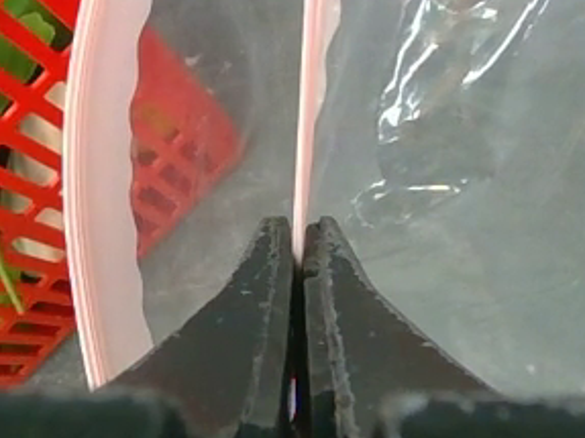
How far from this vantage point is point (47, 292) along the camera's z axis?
0.41 m

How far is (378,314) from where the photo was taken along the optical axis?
0.331 feet

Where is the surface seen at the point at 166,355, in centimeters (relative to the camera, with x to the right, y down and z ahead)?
(-1.3, 1.3, 9.0)

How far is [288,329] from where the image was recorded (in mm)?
103

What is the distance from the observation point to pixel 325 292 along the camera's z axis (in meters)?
0.11

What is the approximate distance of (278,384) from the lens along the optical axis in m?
0.09

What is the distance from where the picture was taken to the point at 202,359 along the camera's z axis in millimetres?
89

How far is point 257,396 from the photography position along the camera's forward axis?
0.261ft

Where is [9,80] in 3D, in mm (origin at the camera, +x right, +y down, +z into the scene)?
(-93, -46, 287)

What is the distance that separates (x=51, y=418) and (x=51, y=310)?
40.8cm

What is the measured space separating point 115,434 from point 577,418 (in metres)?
0.02

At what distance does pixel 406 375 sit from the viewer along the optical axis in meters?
0.08

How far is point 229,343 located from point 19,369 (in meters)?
0.39

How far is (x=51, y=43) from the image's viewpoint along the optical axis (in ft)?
1.01

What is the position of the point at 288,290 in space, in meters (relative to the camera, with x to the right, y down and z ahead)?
(0.000, 0.009, 0.112)
